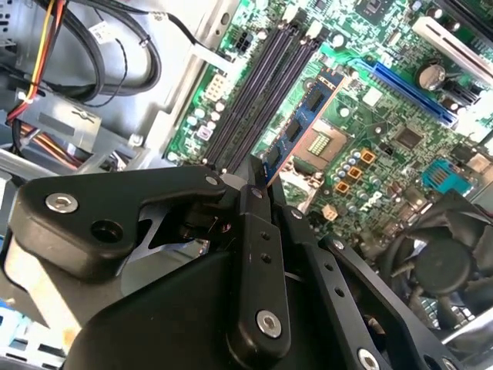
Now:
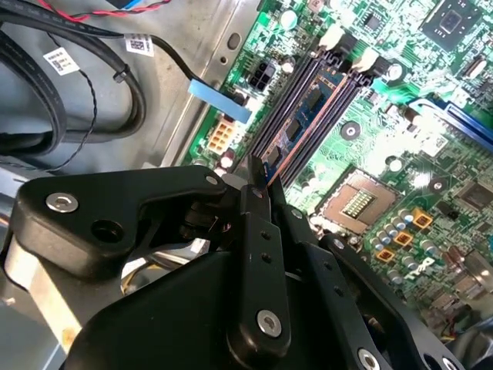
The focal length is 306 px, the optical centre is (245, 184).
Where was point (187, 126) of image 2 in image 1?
[191, 83]
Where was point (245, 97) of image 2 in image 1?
[232, 58]
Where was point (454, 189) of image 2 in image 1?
[391, 132]
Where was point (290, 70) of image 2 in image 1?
[264, 38]
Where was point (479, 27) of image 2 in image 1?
[394, 8]
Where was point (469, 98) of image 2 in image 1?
[393, 60]
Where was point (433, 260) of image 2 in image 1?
[381, 194]
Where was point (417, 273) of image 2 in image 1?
[370, 205]
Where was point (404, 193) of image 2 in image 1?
[353, 135]
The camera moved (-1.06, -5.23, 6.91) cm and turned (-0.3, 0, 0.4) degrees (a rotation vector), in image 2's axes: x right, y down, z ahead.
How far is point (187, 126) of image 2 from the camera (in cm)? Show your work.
In image 1: (191, 83)
Lens distortion: small
With the camera's turn undone = (191, 83) rotated by (0.3, 0, -0.4) degrees = (190, 82)
Parallax in y = 82 - 126 = -44 px
Pixels from centre = 82 - 184 = -102 px
Depth = (focal length × move down - pixels from centre × move ahead) / parallax = (306 × (-5.23) - (-102) × 6.91) / (-44) = (-1600.38 - (-704.82)) / (-44) = -895.56 / (-44) = 20.4 cm
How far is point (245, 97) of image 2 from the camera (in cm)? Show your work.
In image 1: (232, 58)
Lens distortion: small
With the camera's turn undone = (232, 58) rotated by (0.3, 0, -0.4) degrees = (231, 56)
Parallax in y = 56 - 97 = -41 px
Pixels from centre = 56 - 184 = -128 px
Depth = (focal length × move down - pixels from centre × move ahead) / parallax = (306 × (-5.23) - (-128) × 6.91) / (-41) = (-1600.38 - (-884.48)) / (-41) = -715.9 / (-41) = 17.5 cm
